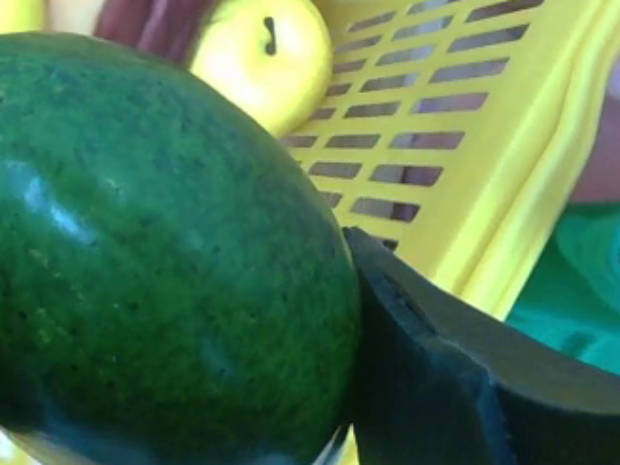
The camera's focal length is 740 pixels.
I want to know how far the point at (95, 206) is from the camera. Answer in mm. 79 millimeters
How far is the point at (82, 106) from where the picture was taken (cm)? 8.3 centimeters
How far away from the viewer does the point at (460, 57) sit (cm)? 29.5 centimeters
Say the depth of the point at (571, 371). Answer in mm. 84 millimeters
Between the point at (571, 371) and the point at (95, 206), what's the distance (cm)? 5.4 centimeters
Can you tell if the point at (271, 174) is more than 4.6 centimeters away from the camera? Yes
